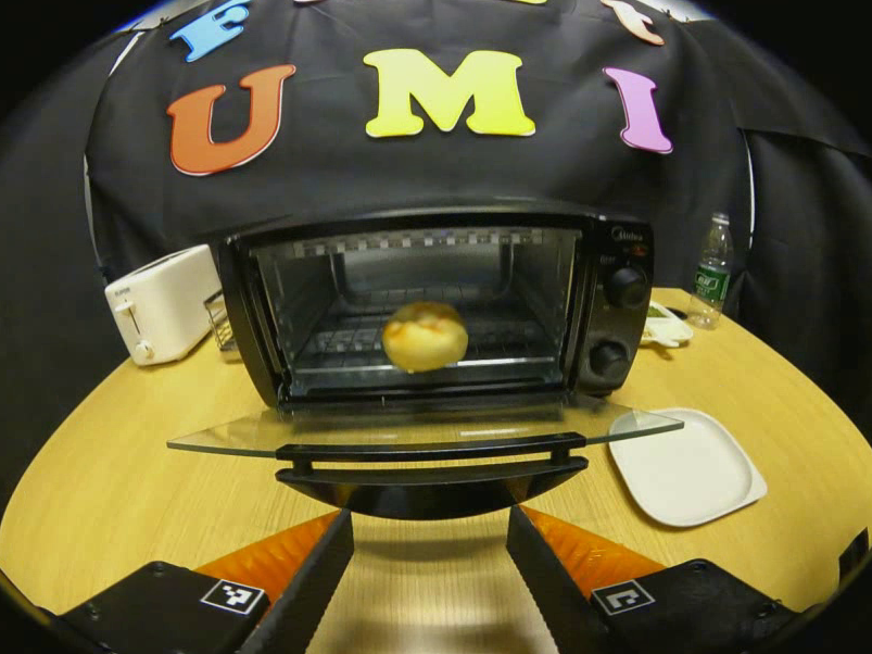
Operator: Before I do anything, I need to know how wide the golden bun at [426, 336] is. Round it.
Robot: Approximately 6 cm
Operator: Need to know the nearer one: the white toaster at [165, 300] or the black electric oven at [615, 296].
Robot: The black electric oven
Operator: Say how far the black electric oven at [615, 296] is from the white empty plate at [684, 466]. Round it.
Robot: Approximately 17 cm
